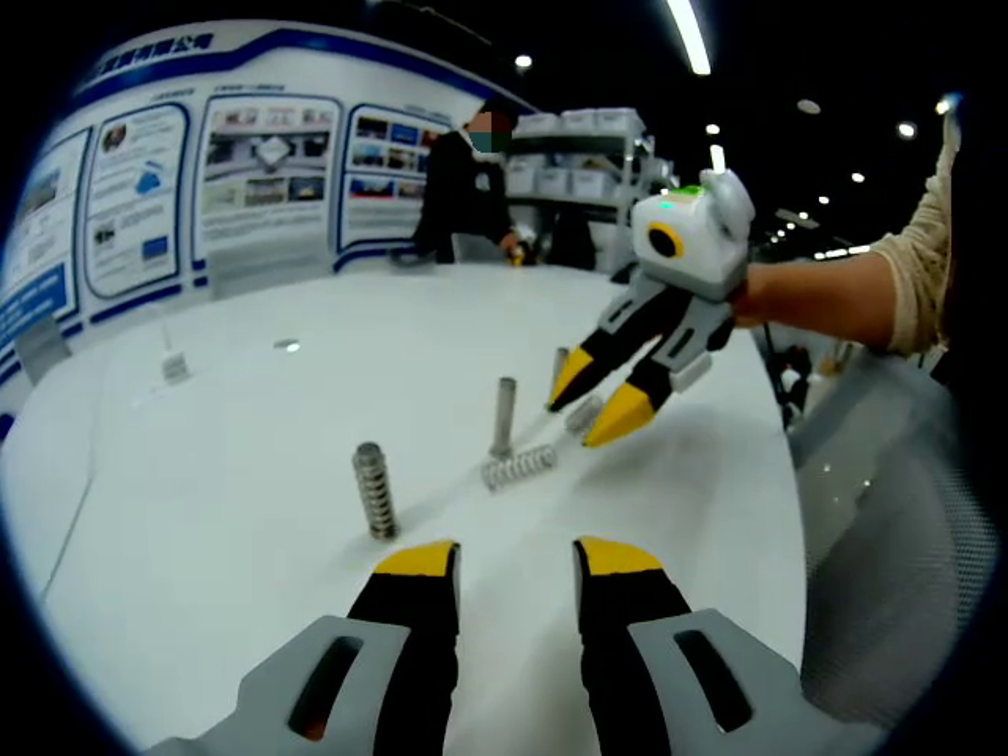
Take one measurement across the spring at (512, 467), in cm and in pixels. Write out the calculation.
True size ≈ 5.1 cm
Edges: (484, 479), (555, 450)
Apparent size = √((555 - 484)² + (479 - 450)²) = 77 px
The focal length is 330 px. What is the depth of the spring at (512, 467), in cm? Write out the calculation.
Depth = focal length × true size / apparent size = 330 × 5.1 / 77 = 21.9 cm
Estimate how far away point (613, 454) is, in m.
0.25
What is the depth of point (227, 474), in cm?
16.9
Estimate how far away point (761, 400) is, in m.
0.37
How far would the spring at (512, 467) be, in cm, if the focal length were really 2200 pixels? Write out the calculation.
Depth = focal length × true size / apparent size = 2200 × 5.1 / 77 = 145.7 cm
